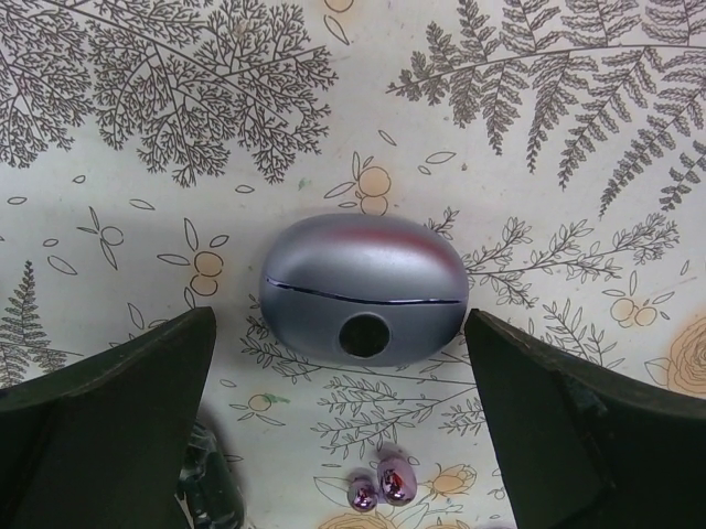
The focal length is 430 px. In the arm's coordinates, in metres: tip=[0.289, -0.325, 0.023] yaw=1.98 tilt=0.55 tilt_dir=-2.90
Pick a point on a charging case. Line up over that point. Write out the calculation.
Charging case: at (364, 287)
Going straight down, the gripper lands at: (340, 320)
Gap right in the image ~ 0.004 m
Gap up in the image ~ 0.022 m
Image right, in the arm's axes = (cos(yaw), sin(yaw)) = (cos(1.98), sin(1.98)) = (-0.398, 0.917)
Image up, in the arm's axes = (-sin(yaw), cos(yaw)) = (-0.917, -0.398)
Move = gap right * image right + gap up * image up = 0.004 * (-0.398, 0.917) + 0.022 * (-0.917, -0.398) = (-0.022, -0.005) m
New position = tip + move = (0.289, -0.325) + (-0.022, -0.005) = (0.267, -0.330) m
Length of the move = sqrt((-0.022)**2 + (-0.005)**2) = 0.023 m
Lined up before moving (within 0.02 m)? 0.023 >= 0.02, so no
